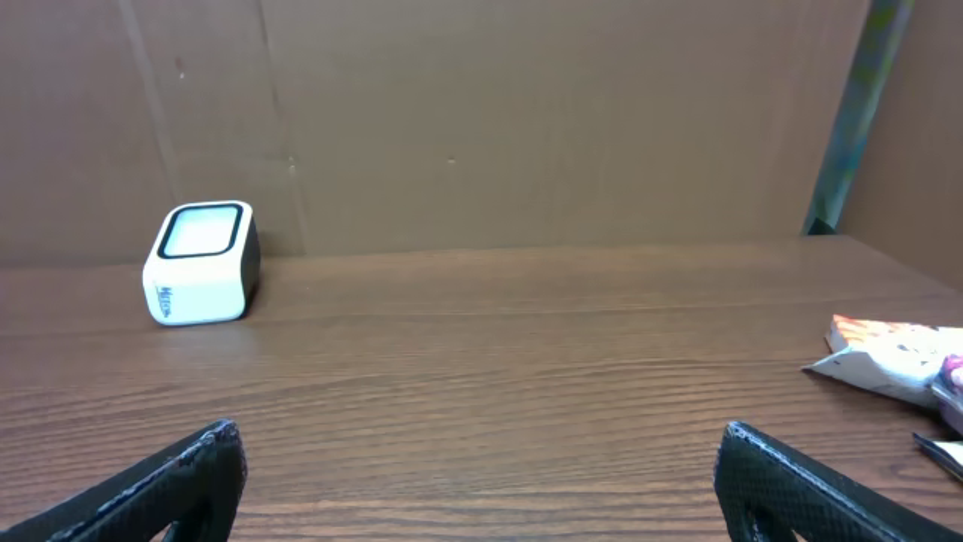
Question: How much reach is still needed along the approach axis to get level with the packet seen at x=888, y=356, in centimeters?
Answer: The packet seen at x=888, y=356 is 23.1 centimetres ahead.

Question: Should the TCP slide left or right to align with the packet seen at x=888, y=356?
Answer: right

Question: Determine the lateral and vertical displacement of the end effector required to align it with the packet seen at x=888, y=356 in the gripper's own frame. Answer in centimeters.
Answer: Shift 30.5 centimetres to the right and 13.7 centimetres down.

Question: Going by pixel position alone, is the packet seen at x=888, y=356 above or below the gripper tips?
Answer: The packet seen at x=888, y=356 appears above the gripper tips in the picture.

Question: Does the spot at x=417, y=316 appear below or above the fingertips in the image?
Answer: In the image, the spot at x=417, y=316 is above the fingertips.

